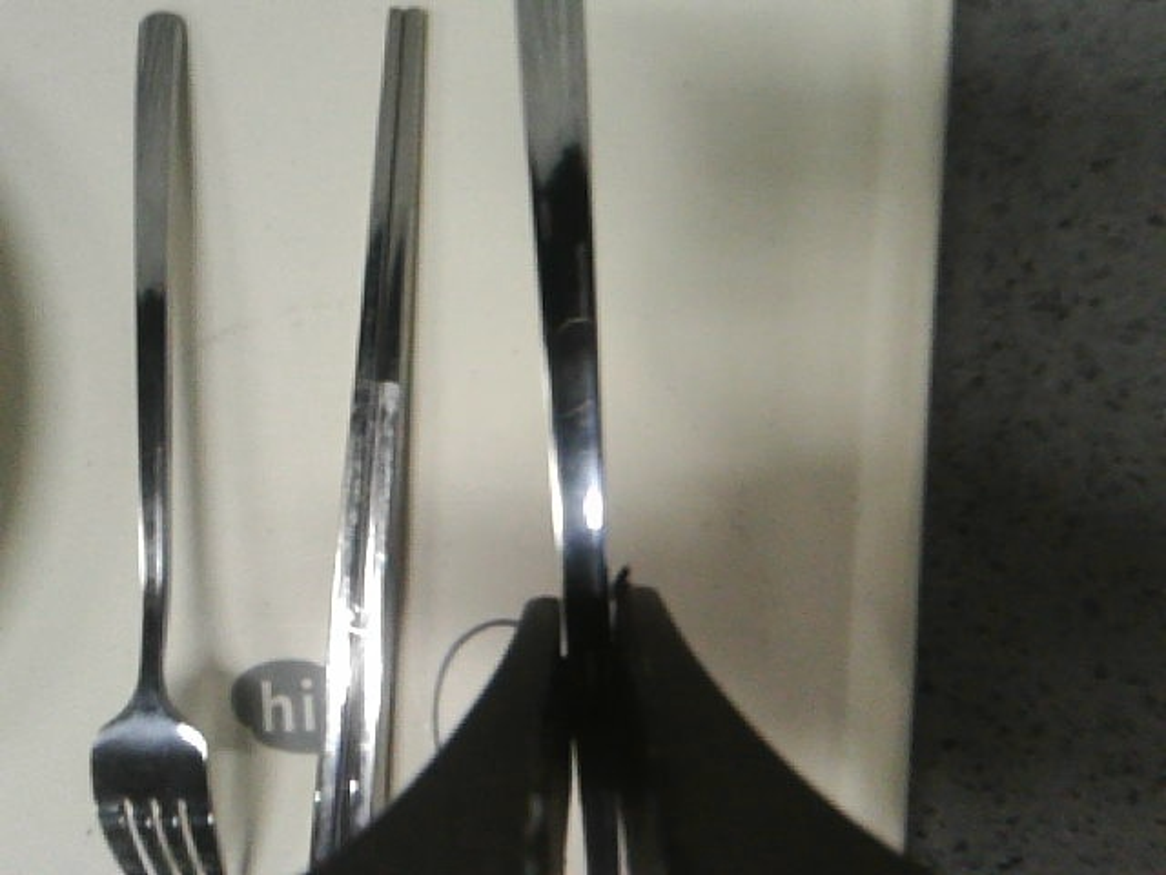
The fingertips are six centimetres off the work surface.
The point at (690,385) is zero centimetres above the work surface.
